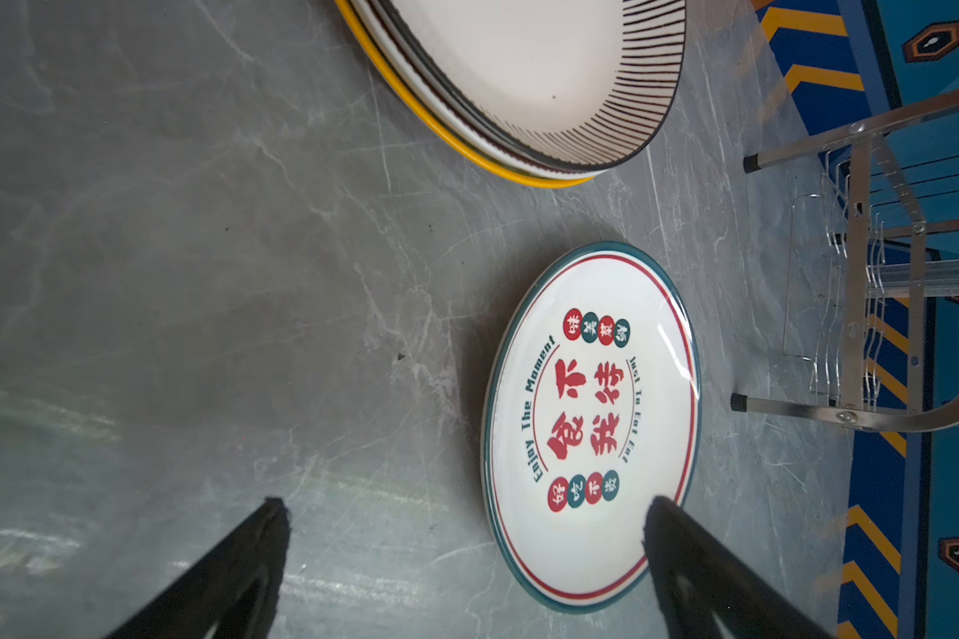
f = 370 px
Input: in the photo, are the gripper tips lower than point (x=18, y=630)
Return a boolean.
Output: False
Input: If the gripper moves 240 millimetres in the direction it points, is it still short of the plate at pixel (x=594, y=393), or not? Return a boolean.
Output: False
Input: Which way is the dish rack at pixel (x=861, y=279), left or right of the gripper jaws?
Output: Right
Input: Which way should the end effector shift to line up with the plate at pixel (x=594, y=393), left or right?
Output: Right
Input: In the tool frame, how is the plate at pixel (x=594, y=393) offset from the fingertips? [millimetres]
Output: 77 millimetres to the right, 60 millimetres down and 121 millimetres forward
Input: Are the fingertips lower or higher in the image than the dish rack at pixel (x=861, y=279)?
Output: Lower
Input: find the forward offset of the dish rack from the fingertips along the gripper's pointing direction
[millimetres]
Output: About 216 millimetres
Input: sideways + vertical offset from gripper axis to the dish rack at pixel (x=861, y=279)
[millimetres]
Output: 319 millimetres to the right and 28 millimetres down
